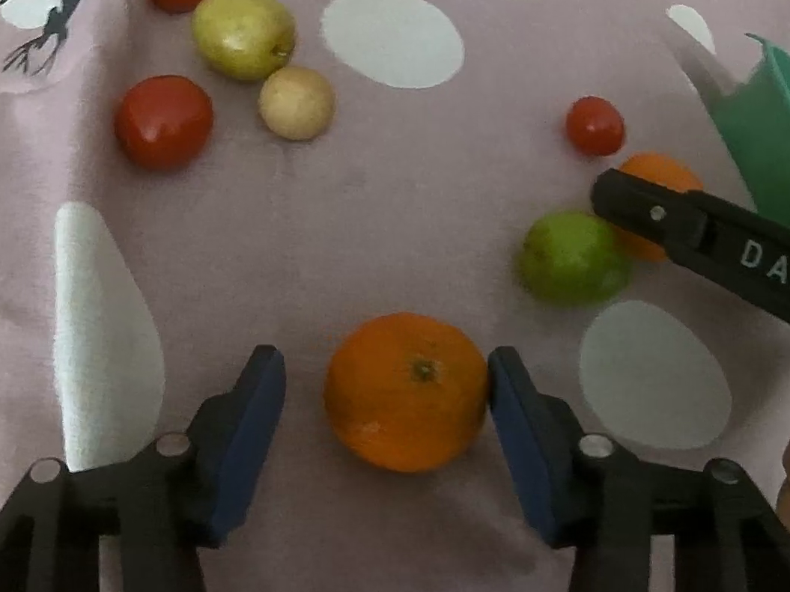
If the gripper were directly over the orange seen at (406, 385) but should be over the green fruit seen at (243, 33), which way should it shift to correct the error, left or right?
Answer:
left
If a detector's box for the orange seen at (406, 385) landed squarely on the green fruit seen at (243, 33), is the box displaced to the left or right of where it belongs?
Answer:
left
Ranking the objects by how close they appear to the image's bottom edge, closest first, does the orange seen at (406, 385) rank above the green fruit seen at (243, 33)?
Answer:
yes
